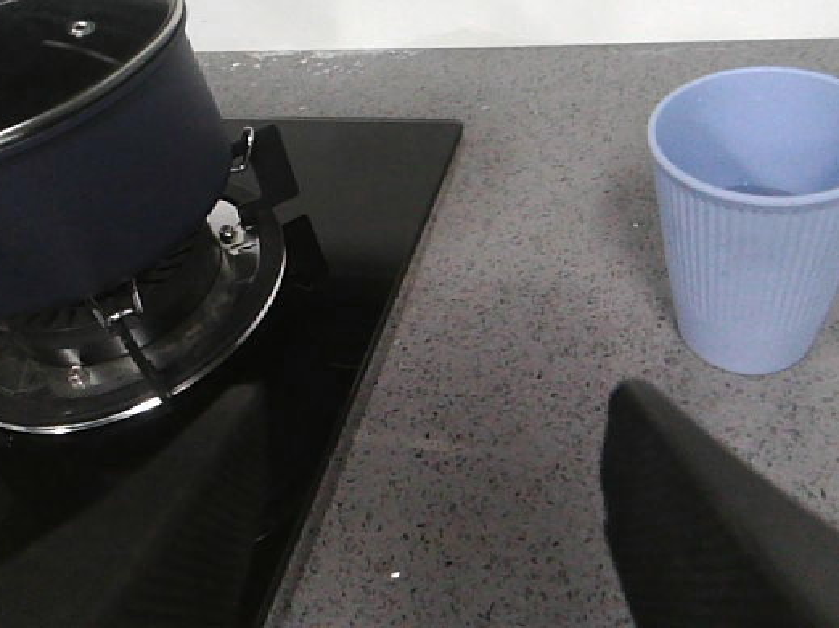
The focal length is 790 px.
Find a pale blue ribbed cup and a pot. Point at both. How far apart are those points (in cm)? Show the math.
Pale blue ribbed cup: at (772, 158), depth ≈ 32.7 cm
Pot: at (79, 150), depth ≈ 29.7 cm
Offset in the image plane ≈ 27.1 cm
Depth offset = 32.7 − 29.7 = 3.0 cm
Distance = √(offset in the image plane² + depth offset²) = √(27.1² + 3.0²) = 27.3 cm
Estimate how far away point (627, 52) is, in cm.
54.2
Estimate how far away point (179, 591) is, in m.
0.068
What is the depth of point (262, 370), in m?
0.373
